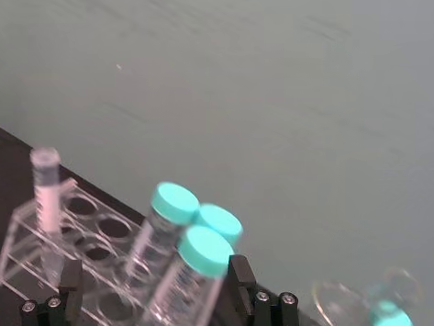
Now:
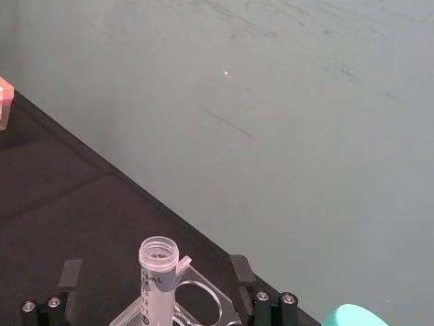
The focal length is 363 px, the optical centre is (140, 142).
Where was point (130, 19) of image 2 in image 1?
[30, 19]
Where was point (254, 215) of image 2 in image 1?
[149, 188]
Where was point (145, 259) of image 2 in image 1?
[34, 160]
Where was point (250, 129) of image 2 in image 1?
[140, 114]
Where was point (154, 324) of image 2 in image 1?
[47, 212]
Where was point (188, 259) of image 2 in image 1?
[75, 181]
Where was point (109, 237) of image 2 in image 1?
[17, 188]
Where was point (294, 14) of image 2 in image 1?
[169, 16]
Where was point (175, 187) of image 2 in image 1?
[81, 172]
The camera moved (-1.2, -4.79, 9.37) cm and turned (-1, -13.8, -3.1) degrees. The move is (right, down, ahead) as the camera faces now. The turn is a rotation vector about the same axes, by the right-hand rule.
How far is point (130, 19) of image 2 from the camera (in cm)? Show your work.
In image 1: (30, 19)
Lens distortion: small
With the camera's turn undone = (30, 19) rotated by (1, 13.8, 3.1) degrees = (127, 14)
Shift in y = 14 − 19 = -5 px, too small to triangulate
Depth by eye ≈ 77.4 cm
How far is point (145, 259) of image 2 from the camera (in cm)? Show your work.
In image 1: (34, 160)
Lens distortion: small
With the camera's turn undone = (34, 160) rotated by (1, 13.8, 3.1) degrees = (124, 150)
Shift in y = 150 − 259 = -109 px
Pixels from centre = 150 − 142 = 8 px
Depth = (focal length × move down − pixels from centre × move ahead) ÷ shift = (363 × (-4.79) − 8 × 9.37) ÷ (-109) = (-1738.77 − 74.96) ÷ (-109) = -1813.73 ÷ (-109) = 16.6 cm
